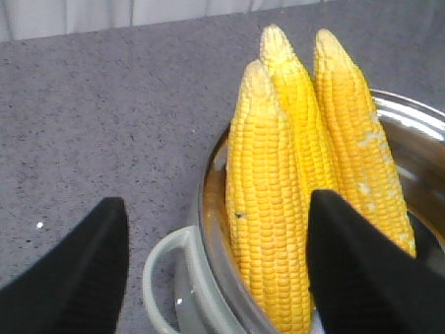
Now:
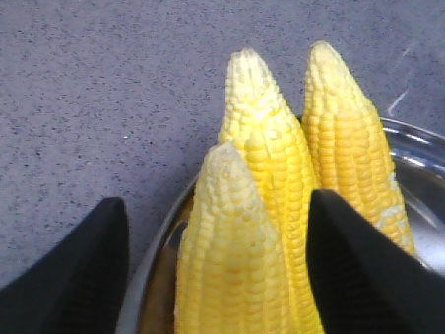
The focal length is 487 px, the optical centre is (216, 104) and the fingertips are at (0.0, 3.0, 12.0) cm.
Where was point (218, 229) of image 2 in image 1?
[252, 105]
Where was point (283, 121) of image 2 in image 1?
[294, 66]
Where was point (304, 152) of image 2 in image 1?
[309, 86]
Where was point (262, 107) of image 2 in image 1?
[281, 56]
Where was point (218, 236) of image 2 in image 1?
[251, 109]
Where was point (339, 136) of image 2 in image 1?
[334, 84]
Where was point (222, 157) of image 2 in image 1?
[253, 66]
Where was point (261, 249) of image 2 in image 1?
[276, 118]
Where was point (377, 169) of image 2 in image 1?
[362, 106]
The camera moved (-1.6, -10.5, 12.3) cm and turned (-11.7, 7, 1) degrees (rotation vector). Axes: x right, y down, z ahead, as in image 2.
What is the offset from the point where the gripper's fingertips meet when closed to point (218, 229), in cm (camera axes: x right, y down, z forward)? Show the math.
In image 1: (252, 105)
Lens distortion: small
Without the rotation = (252, 105) rotated by (11.7, -7, -1) degrees = (191, 4)
Shift in y = 4 - 229 = -225 px
Pixels from centre = 4 - 104 = -100 px
Depth = (focal length · move down - pixels from centre · move ahead) / shift = (487 · (-10.5) - (-100) · 12.3) / (-225) = (-5113.5 - (-1230)) / (-225) = -3883.5 / (-225) = 17.3 cm
Right of the camera = (x - centre x) · depth / focal length = (218 - 216) · 17.3 / 487 = 0.1 cm
Down from the camera = (y - centre y) · depth / focal length = (229 - 104) · 17.3 / 487 = 4.4 cm
Offset = (right, down, depth) - fingertips = (0.1, 4.4, 17.3) - (0.0, 3.0, 12.0) = (0.1, 1.4, 5.3) cm
Would closing now pinch that exact spot? no
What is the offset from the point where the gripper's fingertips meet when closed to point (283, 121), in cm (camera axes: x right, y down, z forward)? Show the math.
In image 1: (294, 66)
Lens distortion: small
Without the rotation = (294, 66) rotated by (11.7, -7, -1) degrees = (234, -37)
Shift in y = -37 - 121 = -158 px
Pixels from centre = -37 - 104 = -141 px
Depth = (focal length · move down - pixels from centre · move ahead) / shift = (487 · (-10.5) - (-141) · 12.3) / (-158) = (-5113.5 - (-1734.3)) / (-158) = -3379.2 / (-158) = 21.4 cm
Right of the camera = (x - centre x) · depth / focal length = (283 - 216) · 21.4 / 487 = 2.9 cm
Down from the camera = (y - centre y) · depth / focal length = (121 - 104) · 21.4 / 487 = 0.7 cm
Offset = (right, down, depth) - fingertips = (2.9, 0.7, 21.4) - (0.0, 3.0, 12.0) = (2.9, -2.3, 9.4) cm
Would closing now pinch that exact spot? no
